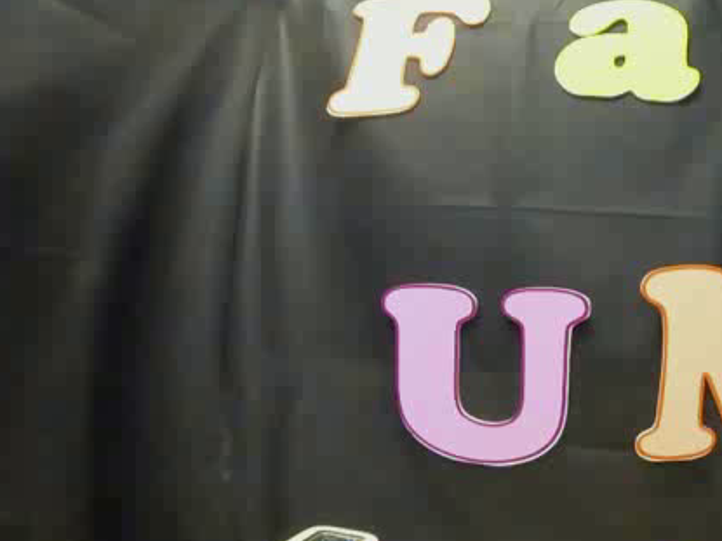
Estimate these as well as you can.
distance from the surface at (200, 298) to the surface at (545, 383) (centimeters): 58
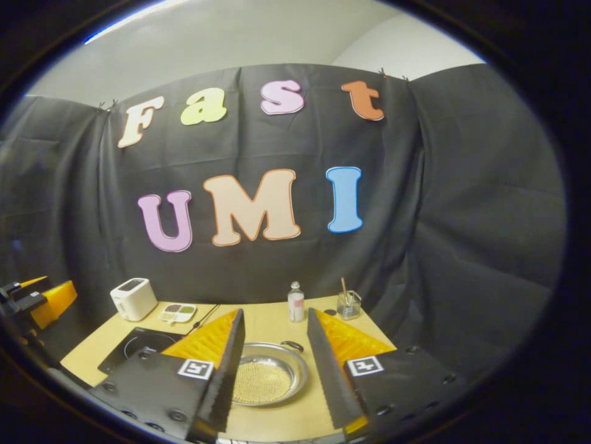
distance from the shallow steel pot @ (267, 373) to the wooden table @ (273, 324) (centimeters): 28
